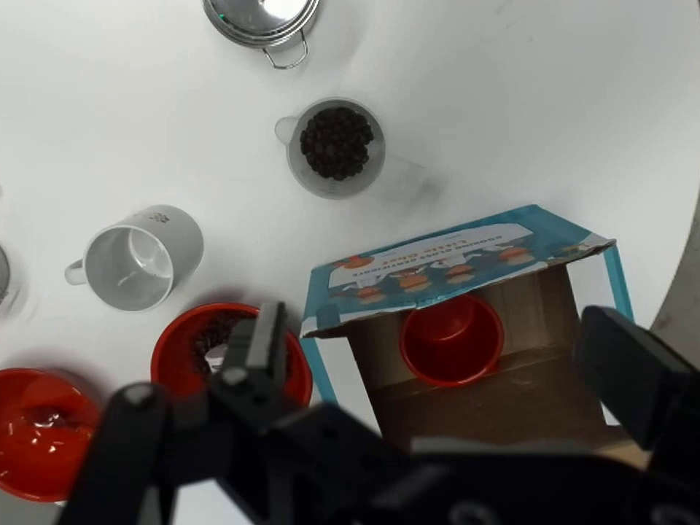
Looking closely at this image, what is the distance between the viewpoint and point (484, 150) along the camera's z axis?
530mm

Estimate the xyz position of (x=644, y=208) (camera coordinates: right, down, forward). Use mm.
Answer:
(289, -53, 538)

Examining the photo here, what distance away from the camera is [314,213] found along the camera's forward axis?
21.79 inches

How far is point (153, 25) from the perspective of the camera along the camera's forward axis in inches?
19.96

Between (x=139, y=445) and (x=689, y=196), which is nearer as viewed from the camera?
(x=139, y=445)

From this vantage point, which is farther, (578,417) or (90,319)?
(90,319)

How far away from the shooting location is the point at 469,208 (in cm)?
54.7

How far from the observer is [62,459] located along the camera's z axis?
62.5cm

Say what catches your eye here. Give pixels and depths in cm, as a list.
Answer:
- orange cup [453, 342]: 57.1 cm
- box [438, 273]: 44.1 cm

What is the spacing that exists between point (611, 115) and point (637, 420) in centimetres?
45.6

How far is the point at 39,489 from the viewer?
60.0 centimetres

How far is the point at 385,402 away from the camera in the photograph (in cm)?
57.2

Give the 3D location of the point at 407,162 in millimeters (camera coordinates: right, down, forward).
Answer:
(57, -100, 536)

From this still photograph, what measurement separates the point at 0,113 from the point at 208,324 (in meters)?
0.303

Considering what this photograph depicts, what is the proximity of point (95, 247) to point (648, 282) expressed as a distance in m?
0.544

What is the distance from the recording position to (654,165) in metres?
0.526

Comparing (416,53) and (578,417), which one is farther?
(416,53)

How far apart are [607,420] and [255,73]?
433 millimetres
